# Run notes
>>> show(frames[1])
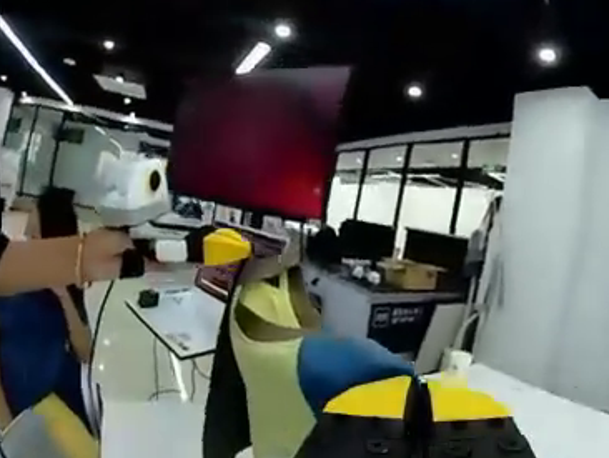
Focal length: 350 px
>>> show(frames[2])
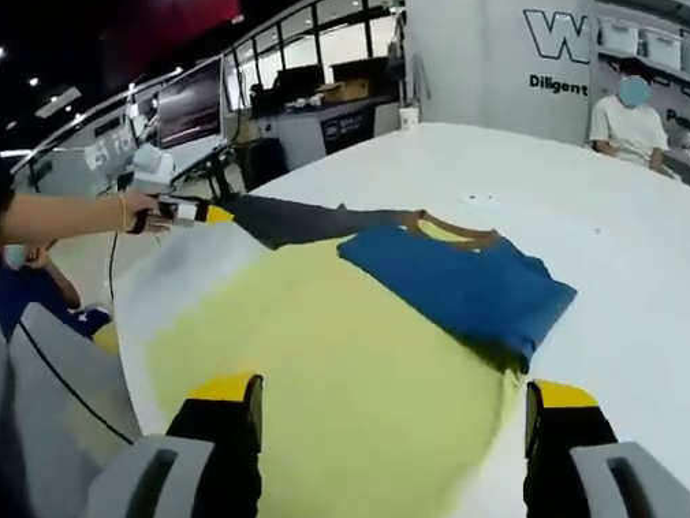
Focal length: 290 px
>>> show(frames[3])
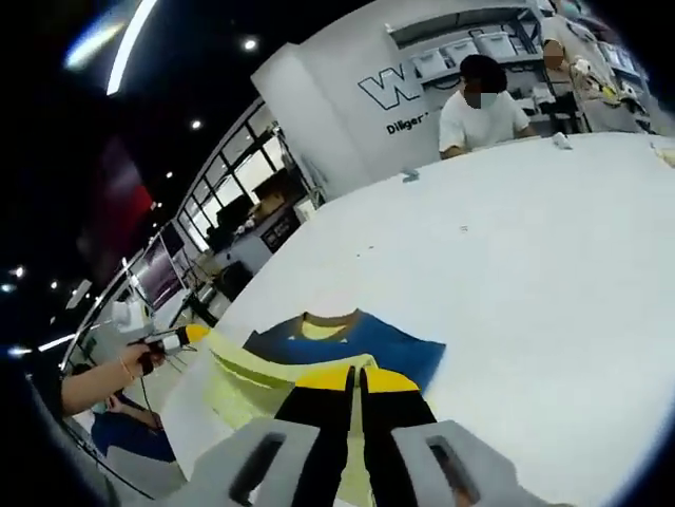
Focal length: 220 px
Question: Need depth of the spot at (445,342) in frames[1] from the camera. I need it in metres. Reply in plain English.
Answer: It's 2.64 metres away.

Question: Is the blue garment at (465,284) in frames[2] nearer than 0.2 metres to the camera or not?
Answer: no

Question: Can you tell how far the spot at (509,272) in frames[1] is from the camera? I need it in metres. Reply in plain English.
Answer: Close to 2.43 metres.

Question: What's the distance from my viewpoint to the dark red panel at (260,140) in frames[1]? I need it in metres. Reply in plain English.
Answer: The depth is 0.88 metres.

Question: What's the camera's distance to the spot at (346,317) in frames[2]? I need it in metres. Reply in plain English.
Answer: The depth is 0.29 metres.

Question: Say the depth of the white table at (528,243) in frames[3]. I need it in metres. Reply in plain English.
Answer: The depth is 0.30 metres.

